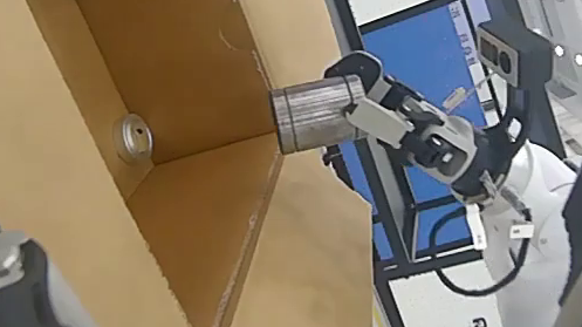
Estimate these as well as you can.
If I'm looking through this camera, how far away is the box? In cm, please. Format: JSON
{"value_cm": 52.6}
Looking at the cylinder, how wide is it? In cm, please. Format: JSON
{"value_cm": 6.0}
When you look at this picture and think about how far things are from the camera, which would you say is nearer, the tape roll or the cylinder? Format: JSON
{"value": "cylinder"}
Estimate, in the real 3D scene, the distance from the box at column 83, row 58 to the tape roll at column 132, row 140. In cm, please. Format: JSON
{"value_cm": 9.1}
